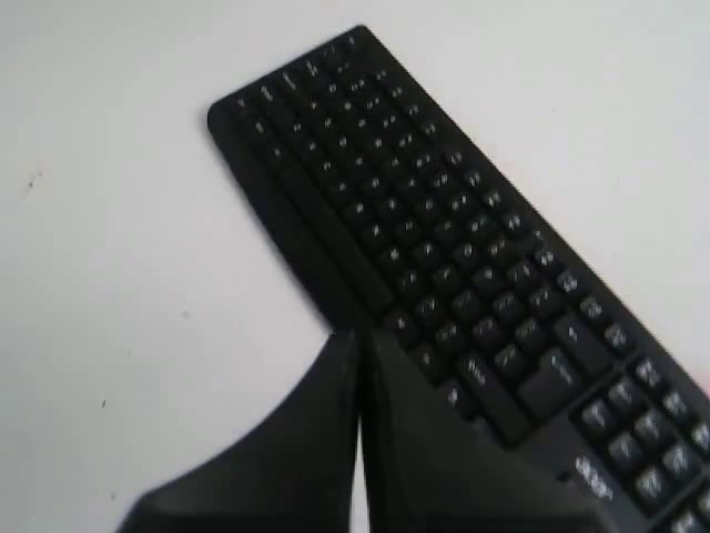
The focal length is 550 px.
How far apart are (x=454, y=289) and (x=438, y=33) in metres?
0.225

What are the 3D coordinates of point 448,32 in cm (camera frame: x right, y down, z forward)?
(7.5, -16.8, 43.6)

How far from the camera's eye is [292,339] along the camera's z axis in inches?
12.95

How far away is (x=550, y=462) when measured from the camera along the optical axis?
28.0cm

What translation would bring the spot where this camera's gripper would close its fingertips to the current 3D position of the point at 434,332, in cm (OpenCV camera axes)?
(4.4, 1.6, 18.9)

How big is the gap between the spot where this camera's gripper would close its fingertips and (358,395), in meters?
0.023

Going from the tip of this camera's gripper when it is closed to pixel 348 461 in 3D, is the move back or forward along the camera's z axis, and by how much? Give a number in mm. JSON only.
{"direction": "back", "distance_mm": 52}

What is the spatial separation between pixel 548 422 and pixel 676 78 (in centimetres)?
29.0

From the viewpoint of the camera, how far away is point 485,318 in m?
0.311

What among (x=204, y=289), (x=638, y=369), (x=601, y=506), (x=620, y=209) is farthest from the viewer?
(x=620, y=209)

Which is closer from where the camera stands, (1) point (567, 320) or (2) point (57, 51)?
(1) point (567, 320)

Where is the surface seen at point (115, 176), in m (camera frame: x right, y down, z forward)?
(-0.164, -0.047, 0.378)

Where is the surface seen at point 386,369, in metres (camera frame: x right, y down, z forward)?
(0.006, 0.022, 0.096)

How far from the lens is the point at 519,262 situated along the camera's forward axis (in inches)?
12.79

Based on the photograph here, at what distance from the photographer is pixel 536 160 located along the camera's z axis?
385 millimetres

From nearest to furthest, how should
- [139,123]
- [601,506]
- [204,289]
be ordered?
[601,506] < [204,289] < [139,123]

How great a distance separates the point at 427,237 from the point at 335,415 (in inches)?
10.33

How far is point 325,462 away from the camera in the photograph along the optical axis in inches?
2.55

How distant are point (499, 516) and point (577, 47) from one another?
1.470ft

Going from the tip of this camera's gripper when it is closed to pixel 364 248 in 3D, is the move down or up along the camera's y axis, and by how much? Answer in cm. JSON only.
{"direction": "up", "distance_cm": 3.2}

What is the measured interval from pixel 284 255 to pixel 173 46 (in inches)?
8.18

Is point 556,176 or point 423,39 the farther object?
point 423,39

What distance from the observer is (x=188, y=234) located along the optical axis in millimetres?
359

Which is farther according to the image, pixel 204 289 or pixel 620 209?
pixel 620 209

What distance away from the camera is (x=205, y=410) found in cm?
31.1

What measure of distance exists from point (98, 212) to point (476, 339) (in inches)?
10.11

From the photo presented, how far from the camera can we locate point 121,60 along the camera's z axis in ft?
1.385
